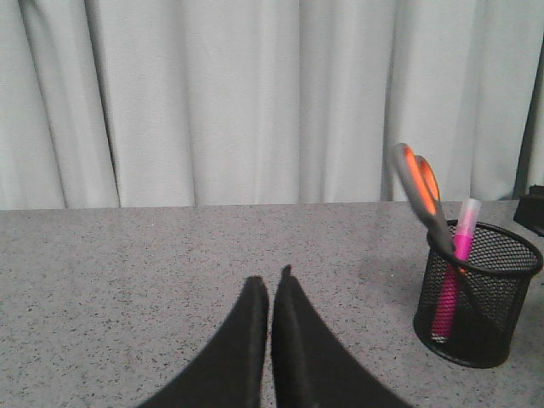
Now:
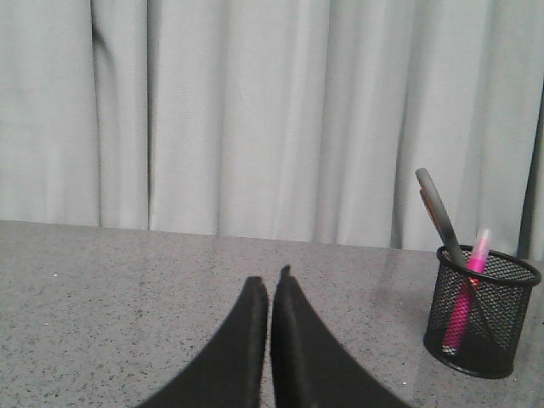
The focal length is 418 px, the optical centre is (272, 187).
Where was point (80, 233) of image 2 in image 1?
[43, 219]
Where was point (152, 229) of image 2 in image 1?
[123, 205]
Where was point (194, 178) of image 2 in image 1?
[161, 148]
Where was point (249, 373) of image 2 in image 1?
on the gripper
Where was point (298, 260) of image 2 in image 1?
[283, 230]
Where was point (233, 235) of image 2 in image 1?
[212, 201]
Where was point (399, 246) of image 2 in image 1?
[389, 198]
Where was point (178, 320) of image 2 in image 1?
[151, 329]
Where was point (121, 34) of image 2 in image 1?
out of view
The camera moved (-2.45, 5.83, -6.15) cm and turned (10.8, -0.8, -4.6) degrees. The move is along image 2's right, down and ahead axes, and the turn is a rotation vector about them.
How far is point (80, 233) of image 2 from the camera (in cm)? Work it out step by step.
Same point in image 1: (43, 219)
Lens distortion: small
With the camera's turn undone = (43, 219) rotated by (-10.8, 0.8, 4.6) degrees = (39, 281)
Disparity in y = 281 - 233 = 48 px
Pixels from centre = 281 - 187 = 94 px
Depth = (focal length * move down - pixels from centre * move ahead) / disparity = (418 * 5.83 - 94 * (-6.15)) / 48 = (2436.94 - (-578.1)) / 48 = 3015.04 / 48 = 62.8 cm
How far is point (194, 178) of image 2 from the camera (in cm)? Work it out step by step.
Same point in image 1: (161, 148)
Lens distortion: small
With the camera's turn undone = (161, 148) rotated by (-10.8, 0.8, 4.6) degrees = (168, 218)
Disparity in y = 218 - 178 = 40 px
Pixels from centre = 218 - 187 = 31 px
Depth = (focal length * move down - pixels from centre * move ahead) / disparity = (418 * 5.83 - 31 * (-6.15)) / 40 = (2436.94 - (-190.65)) / 40 = 2627.59 / 40 = 65.7 cm
